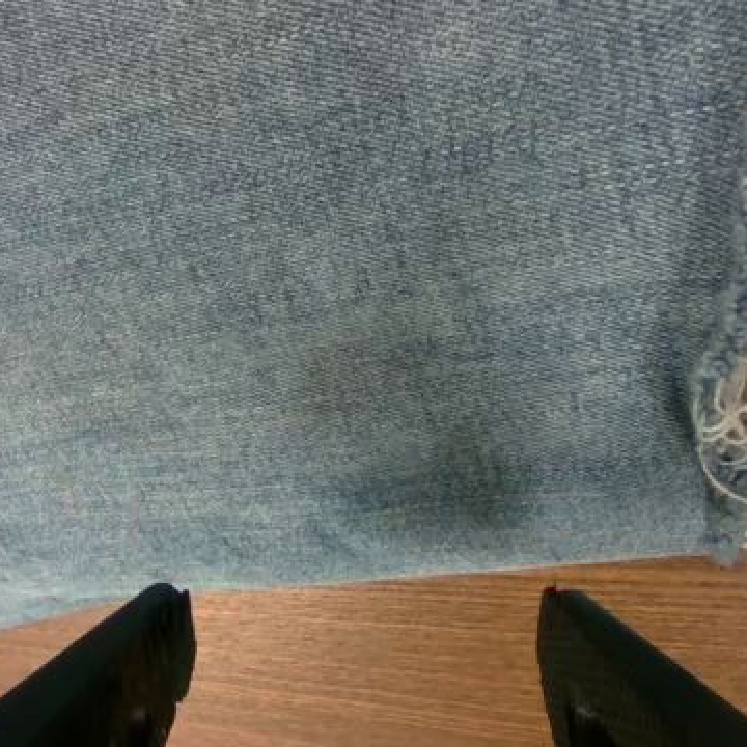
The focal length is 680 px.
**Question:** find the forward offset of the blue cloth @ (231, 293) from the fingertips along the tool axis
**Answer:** 2.9 cm.

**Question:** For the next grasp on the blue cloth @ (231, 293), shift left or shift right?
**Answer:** Left.

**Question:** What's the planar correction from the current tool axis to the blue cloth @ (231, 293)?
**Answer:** 2.1 cm left, then 3.8 cm up.

